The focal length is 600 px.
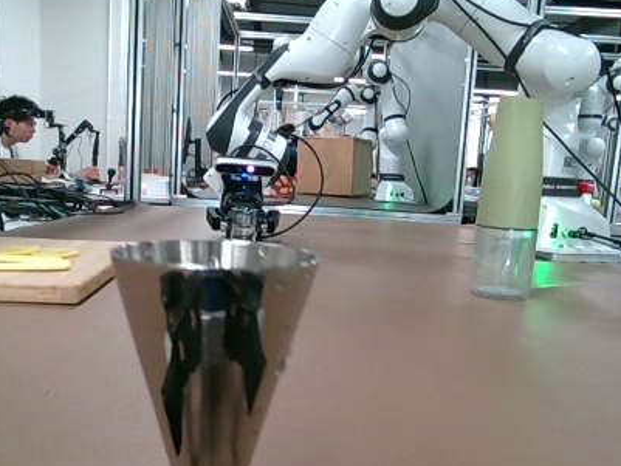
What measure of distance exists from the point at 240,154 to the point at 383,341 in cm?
73.8

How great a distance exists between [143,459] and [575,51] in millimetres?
1047

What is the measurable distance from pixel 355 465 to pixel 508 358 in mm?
236

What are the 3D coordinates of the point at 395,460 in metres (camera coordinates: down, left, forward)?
(0.108, -0.040, 0.281)

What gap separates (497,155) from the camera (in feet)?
2.356

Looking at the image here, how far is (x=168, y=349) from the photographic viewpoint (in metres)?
0.119

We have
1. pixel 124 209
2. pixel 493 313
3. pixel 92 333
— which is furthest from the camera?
pixel 124 209

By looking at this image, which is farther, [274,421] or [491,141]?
[491,141]

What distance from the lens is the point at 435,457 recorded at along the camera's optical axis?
28.9 cm

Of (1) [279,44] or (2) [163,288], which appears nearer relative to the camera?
(2) [163,288]

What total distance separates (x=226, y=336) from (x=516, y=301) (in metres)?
0.648

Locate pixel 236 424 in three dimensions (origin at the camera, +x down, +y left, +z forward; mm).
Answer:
(41, 16, 126)

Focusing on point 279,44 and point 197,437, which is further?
point 279,44

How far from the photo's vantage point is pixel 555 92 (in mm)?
1102

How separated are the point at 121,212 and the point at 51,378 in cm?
124.7

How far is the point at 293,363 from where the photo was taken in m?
0.419

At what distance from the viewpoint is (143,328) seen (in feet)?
0.397

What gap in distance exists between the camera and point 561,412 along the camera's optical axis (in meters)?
0.363

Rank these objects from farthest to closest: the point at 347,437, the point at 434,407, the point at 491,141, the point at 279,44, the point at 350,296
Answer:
the point at 279,44 → the point at 491,141 → the point at 350,296 → the point at 434,407 → the point at 347,437

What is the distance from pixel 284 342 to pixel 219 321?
0.018 meters

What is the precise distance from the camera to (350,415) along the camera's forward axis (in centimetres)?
33.1

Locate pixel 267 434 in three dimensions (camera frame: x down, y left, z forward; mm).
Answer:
(103, 22, 299)

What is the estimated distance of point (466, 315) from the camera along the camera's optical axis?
0.612m
